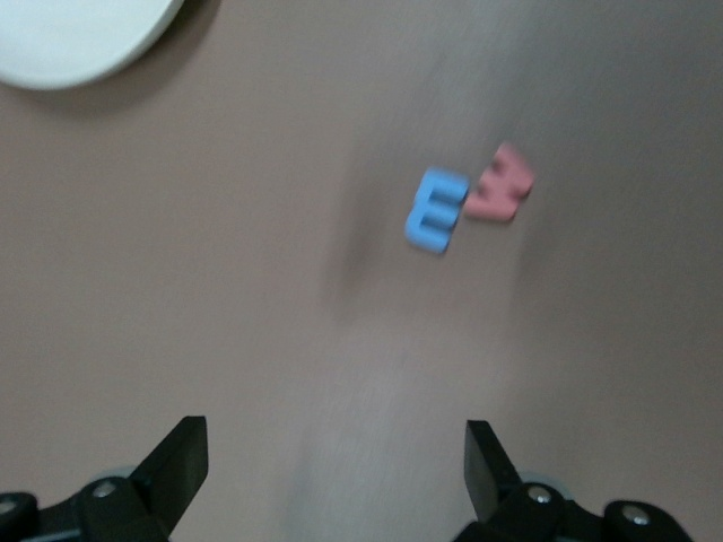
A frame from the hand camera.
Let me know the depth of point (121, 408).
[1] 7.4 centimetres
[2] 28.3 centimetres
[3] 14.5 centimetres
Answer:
2
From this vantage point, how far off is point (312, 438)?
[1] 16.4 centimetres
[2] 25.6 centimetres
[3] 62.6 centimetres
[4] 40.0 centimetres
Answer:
2
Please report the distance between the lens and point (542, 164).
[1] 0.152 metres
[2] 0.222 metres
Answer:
2
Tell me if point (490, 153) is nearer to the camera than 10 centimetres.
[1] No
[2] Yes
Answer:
1
